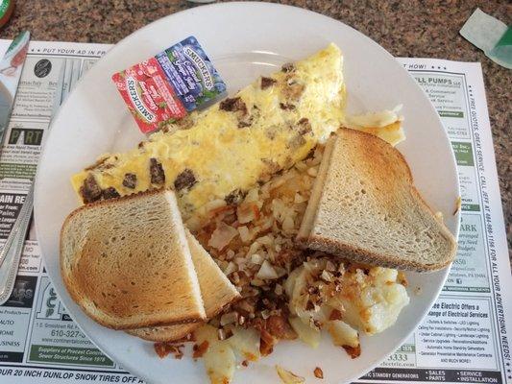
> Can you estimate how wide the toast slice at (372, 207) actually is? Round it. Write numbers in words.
ten centimetres
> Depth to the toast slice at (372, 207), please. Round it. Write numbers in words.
forty-nine centimetres
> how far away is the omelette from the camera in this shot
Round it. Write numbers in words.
forty-nine centimetres
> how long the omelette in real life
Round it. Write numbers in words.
nineteen centimetres
